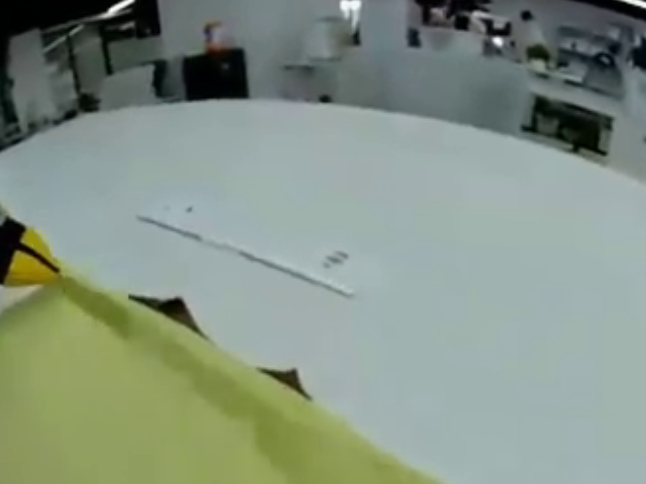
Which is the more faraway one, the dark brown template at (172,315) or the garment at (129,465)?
dark brown template
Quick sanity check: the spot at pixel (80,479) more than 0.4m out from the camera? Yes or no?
No
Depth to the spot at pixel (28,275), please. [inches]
10.9
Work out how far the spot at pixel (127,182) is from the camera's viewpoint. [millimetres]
577
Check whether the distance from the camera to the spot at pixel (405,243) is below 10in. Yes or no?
No
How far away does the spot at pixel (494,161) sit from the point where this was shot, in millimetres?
587
